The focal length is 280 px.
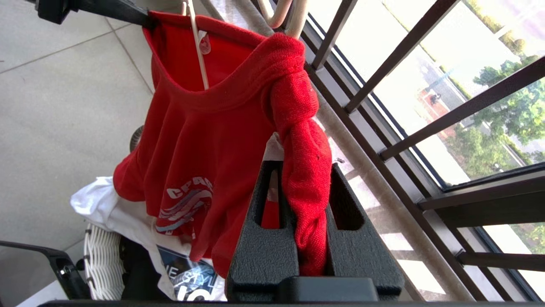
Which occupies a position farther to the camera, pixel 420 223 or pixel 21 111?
pixel 21 111

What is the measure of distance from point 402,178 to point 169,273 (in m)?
0.567

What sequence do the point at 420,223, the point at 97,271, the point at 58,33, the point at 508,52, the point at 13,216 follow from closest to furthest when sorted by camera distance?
1. the point at 508,52
2. the point at 97,271
3. the point at 420,223
4. the point at 13,216
5. the point at 58,33

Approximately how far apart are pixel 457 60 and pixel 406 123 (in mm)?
196

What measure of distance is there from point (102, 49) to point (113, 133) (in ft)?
1.062

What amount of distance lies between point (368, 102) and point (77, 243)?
872 millimetres

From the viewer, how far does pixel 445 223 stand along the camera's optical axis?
0.583 meters

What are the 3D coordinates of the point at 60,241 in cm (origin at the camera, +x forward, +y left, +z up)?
(77.2, 60.1, -24.6)

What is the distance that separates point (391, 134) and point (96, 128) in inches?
34.49

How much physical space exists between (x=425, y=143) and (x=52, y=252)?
0.819m

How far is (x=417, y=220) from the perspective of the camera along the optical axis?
594mm

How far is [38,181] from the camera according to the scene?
817 millimetres

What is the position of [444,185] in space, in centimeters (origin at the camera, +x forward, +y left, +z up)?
(61.9, -38.4, -7.1)

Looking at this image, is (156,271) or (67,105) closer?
(156,271)

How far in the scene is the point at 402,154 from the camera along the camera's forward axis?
619 millimetres

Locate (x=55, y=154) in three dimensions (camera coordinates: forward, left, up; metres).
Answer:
(0.843, 0.672, -0.003)

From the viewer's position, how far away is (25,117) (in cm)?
86.3

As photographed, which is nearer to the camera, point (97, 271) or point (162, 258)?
point (97, 271)

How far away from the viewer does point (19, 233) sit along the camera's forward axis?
2.531 feet

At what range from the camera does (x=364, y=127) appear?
62.3 cm

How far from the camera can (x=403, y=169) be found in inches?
24.30

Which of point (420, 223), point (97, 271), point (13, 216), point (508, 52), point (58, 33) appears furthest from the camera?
point (58, 33)

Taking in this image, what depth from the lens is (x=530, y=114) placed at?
0.417m
